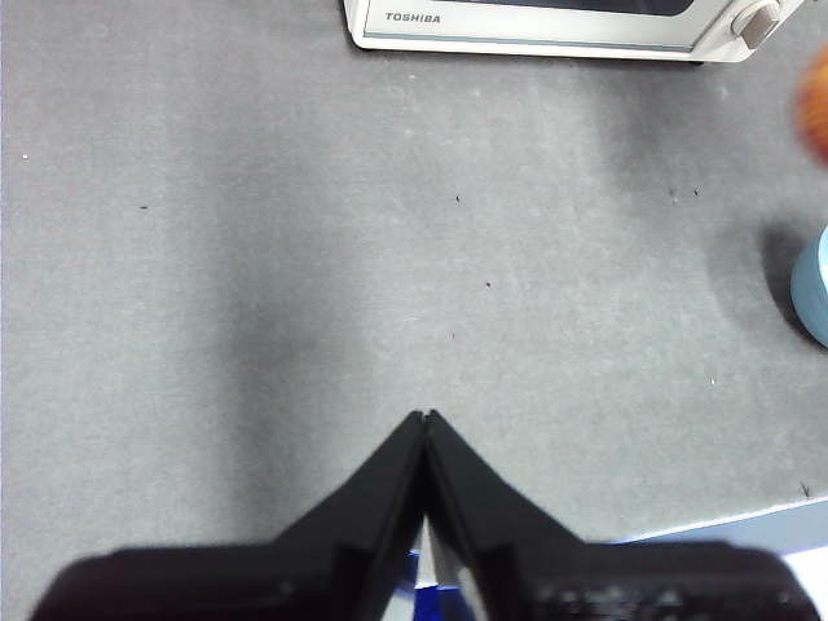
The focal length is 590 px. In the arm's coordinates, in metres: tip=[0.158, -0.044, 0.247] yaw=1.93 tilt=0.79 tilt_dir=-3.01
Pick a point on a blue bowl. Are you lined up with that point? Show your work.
Blue bowl: pixel (809, 281)
Where the gripper would land if lowered straight down: (332, 527)
Offset right in the picture ~ 0.346 m
Offset up in the picture ~ 0.176 m
Picture right, in the arm's axes = (cos(yaw), sin(yaw)) = (cos(1.93), sin(1.93)) = (-0.352, 0.936)
Picture up, in the arm's axes = (-sin(yaw), cos(yaw)) = (-0.936, -0.352)
Move = offset right * picture right + offset up * picture up = 0.346 * (-0.352, 0.936) + 0.176 * (-0.936, -0.352) = (-0.287, 0.262) m
Target = tip + move = (0.158, -0.044) + (-0.287, 0.262) = (-0.129, 0.218) m
Length of the move = sqrt((-0.287)**2 + 0.262**2) = 0.389 m
Lined up (within 0.02 m)? 0.389 >= 0.02, so no
